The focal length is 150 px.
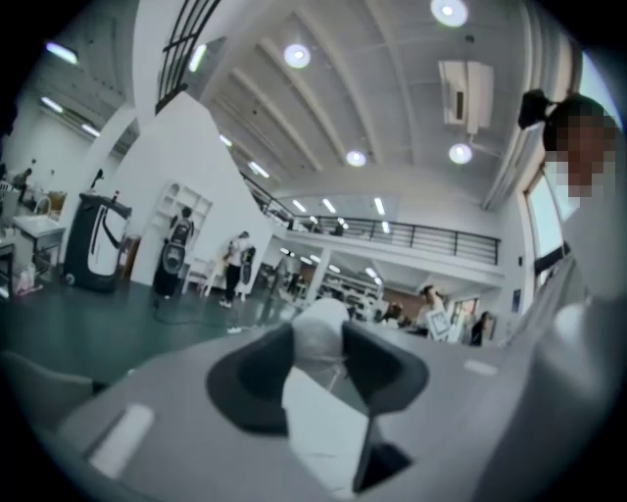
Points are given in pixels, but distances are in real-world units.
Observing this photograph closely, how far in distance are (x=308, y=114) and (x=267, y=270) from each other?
23.226 ft

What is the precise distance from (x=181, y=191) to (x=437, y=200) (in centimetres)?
670.6

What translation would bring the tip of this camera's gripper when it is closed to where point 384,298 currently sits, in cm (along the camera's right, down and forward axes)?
(392.6, 260.7, 755.1)

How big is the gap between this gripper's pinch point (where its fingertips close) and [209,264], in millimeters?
3709

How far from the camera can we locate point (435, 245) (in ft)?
11.29

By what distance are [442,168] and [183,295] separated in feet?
26.64

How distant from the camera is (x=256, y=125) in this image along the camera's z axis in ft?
16.49

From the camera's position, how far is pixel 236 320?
2296mm

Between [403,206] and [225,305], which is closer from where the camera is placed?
[225,305]

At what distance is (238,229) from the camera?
135.87 inches

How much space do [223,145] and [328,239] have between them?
4130mm

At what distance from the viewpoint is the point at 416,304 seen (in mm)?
6544

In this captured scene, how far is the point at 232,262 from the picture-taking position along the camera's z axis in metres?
2.93

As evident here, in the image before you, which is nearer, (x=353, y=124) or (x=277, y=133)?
(x=353, y=124)

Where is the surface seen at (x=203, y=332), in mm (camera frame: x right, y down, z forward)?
(-1445, 1058, 1502)

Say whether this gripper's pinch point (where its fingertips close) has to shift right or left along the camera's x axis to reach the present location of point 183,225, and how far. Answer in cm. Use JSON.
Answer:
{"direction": "left", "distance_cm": 207.9}

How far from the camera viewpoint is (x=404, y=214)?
429.4 cm

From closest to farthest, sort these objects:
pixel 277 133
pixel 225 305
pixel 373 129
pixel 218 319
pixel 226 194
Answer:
pixel 218 319, pixel 225 305, pixel 226 194, pixel 373 129, pixel 277 133

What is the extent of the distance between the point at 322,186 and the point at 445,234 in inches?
206.60

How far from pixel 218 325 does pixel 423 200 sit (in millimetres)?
6119

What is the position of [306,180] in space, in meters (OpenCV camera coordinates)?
(-0.448, -3.703, 7.284)

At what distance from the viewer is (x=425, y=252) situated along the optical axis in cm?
334.5

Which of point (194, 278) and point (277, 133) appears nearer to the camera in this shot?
point (194, 278)

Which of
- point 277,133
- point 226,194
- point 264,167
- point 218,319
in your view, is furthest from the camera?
point 264,167

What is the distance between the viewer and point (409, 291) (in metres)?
6.89

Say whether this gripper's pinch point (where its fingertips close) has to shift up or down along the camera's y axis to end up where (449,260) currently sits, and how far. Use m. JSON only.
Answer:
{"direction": "down", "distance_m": 0.173}

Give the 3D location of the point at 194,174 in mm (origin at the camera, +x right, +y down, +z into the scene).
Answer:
(-2448, -1580, 2308)
